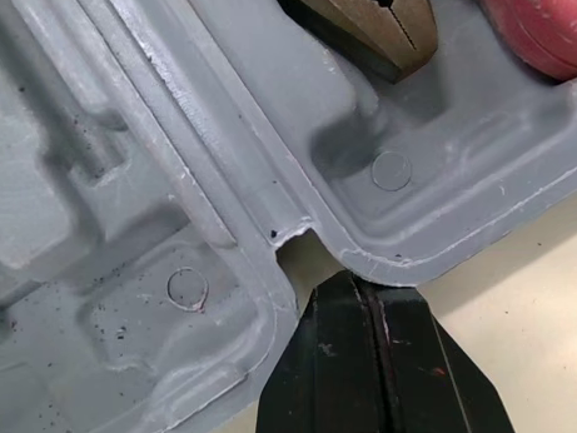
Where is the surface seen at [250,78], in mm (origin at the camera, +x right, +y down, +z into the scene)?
(-7, -24, 88)

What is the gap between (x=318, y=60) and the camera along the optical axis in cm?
8.8

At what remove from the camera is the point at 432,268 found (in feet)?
0.276

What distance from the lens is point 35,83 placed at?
0.094m

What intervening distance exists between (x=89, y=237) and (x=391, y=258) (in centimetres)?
5.6

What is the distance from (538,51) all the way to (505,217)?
0.033m

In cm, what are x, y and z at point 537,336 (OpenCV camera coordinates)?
(5.3, 2.6, 10.0)

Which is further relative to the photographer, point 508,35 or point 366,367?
point 508,35

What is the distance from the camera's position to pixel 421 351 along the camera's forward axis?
0.068m

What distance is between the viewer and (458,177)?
0.098 metres

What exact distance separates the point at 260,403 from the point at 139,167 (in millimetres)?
55

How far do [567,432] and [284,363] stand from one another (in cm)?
7.2

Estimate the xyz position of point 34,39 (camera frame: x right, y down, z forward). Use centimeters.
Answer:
(-4.6, -3.2, 9.3)

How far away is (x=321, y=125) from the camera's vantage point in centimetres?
8.7

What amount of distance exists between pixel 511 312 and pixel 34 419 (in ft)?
0.330

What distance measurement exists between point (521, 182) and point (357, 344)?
45 millimetres

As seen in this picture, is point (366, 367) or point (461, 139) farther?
point (461, 139)

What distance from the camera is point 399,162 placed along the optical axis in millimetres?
102

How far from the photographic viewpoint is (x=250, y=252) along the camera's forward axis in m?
0.082

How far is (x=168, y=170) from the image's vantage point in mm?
84
